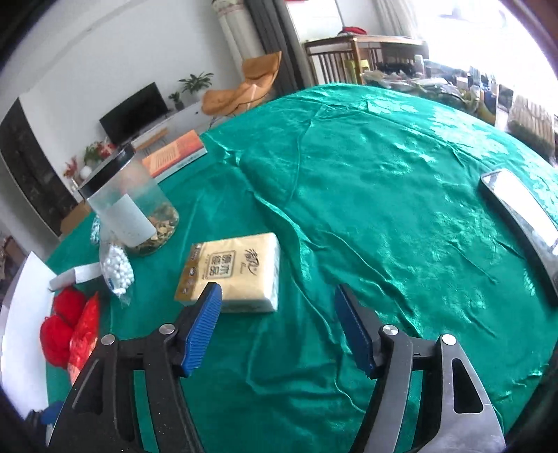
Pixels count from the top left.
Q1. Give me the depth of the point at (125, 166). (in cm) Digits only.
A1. 17.0

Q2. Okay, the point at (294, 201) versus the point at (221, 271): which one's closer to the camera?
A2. point at (221, 271)

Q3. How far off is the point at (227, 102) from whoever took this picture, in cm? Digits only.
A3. 158.5

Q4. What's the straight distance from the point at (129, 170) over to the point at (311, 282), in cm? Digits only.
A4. 20.1

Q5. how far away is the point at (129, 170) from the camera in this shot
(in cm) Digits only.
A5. 17.5

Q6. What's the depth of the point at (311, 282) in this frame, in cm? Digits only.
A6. 14.3

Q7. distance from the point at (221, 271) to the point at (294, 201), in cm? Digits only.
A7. 10.1

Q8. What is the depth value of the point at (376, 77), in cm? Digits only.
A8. 59.3

